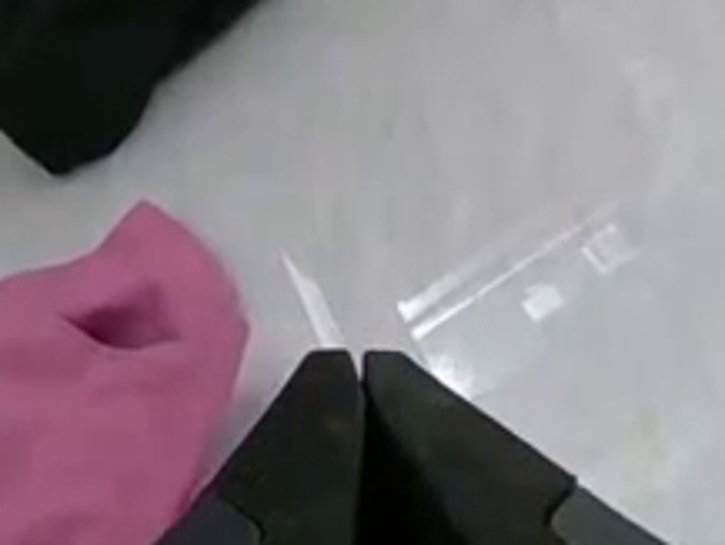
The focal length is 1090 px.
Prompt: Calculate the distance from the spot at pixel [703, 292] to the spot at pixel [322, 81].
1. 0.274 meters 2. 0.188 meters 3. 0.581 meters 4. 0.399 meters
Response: 2. 0.188 meters

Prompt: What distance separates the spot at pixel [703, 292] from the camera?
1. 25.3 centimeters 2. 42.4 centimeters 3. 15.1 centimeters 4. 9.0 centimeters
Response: 1. 25.3 centimeters

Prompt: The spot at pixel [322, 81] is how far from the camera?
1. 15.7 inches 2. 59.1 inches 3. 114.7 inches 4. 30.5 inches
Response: 1. 15.7 inches

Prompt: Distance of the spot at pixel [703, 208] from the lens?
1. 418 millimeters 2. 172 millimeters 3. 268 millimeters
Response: 3. 268 millimeters

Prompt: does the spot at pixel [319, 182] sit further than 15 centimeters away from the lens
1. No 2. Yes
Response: 2. Yes

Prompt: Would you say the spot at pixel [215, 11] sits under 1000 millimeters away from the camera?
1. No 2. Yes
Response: 2. Yes

